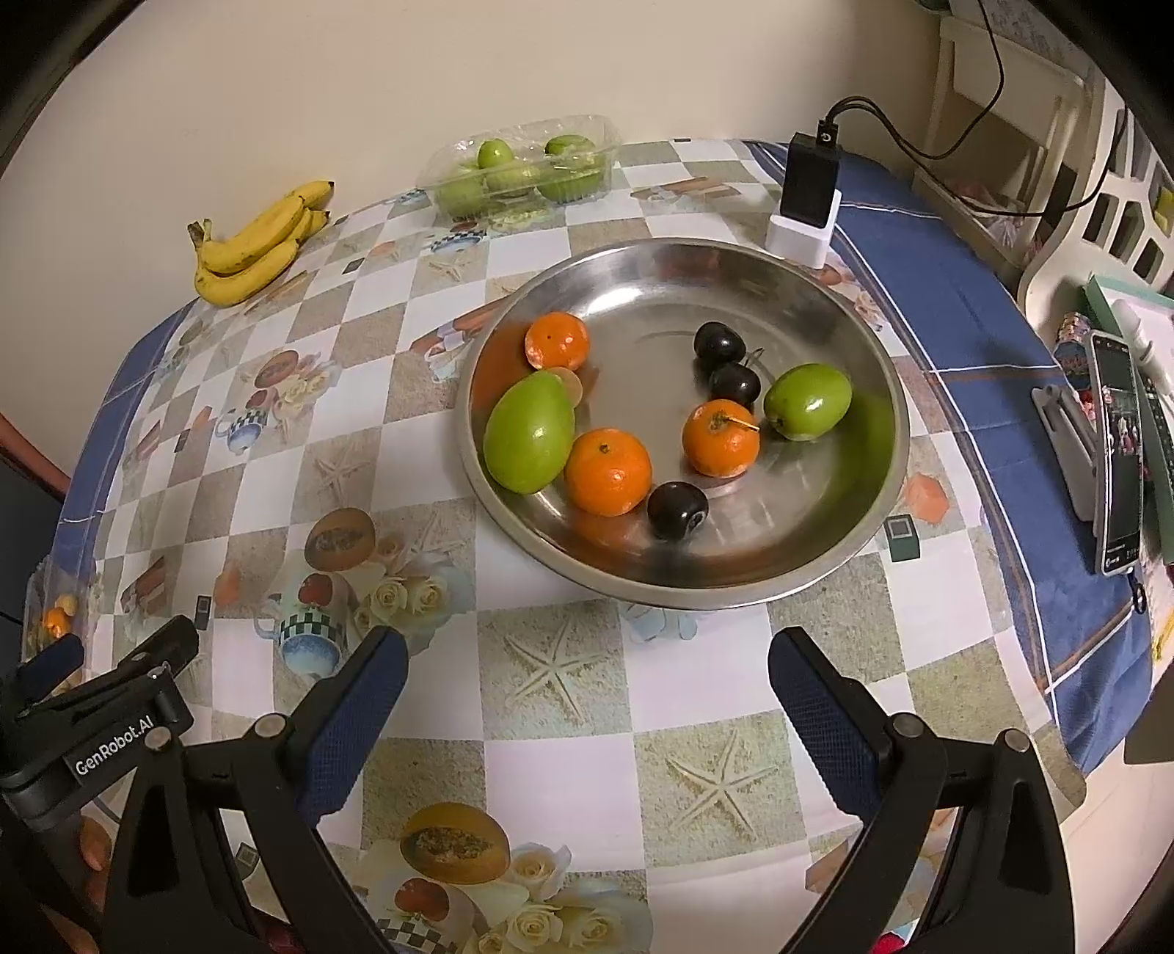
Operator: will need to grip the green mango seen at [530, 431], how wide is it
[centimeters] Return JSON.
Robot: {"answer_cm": 3.9}
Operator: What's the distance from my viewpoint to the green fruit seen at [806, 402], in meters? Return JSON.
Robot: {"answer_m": 0.196}
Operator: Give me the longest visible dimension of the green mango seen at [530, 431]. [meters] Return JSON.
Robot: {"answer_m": 0.057}
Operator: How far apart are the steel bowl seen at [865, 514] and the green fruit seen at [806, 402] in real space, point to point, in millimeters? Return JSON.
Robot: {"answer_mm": 62}
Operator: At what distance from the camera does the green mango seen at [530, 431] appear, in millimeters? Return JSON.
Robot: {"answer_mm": 186}
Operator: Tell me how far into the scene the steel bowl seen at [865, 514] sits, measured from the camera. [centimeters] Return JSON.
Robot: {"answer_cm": 16.8}
